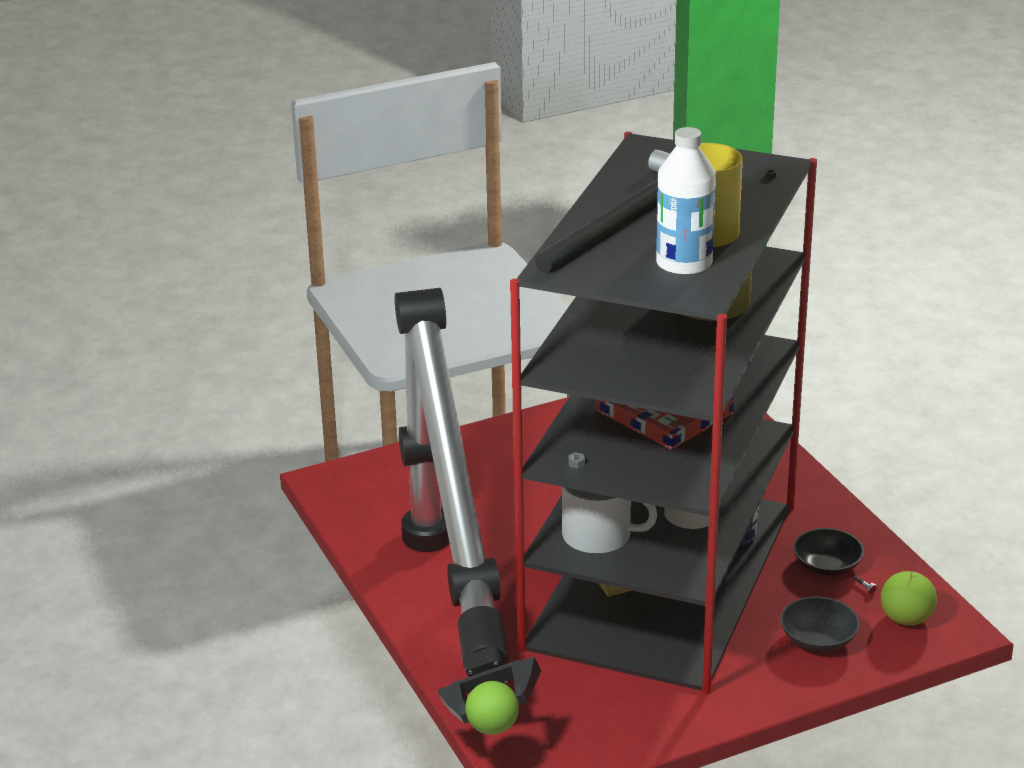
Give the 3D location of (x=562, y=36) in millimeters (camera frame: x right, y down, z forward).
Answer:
(139, -959, 5725)

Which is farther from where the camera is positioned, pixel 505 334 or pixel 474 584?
pixel 505 334

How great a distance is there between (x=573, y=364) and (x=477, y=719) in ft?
1.463

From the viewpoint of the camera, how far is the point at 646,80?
591.5cm

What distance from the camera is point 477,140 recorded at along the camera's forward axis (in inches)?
161.02

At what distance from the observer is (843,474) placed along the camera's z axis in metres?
4.315

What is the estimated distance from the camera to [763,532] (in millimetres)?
2942

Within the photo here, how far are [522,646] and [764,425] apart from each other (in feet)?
1.597

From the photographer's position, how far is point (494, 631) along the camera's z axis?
2.563 m

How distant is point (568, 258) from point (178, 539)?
1.898m

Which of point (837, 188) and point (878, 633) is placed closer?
point (878, 633)

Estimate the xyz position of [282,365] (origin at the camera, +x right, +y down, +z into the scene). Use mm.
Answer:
(-523, -42, 4724)

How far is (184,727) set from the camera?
368.2 centimetres

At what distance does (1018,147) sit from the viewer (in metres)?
5.620

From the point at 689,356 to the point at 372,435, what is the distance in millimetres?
1988

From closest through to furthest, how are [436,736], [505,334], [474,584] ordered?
[474,584] < [436,736] < [505,334]

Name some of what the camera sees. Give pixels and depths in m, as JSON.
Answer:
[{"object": "mug", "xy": [599, 521], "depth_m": 2.651}, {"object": "bowl", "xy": [819, 623], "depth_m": 2.770}]

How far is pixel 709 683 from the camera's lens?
2.650 m
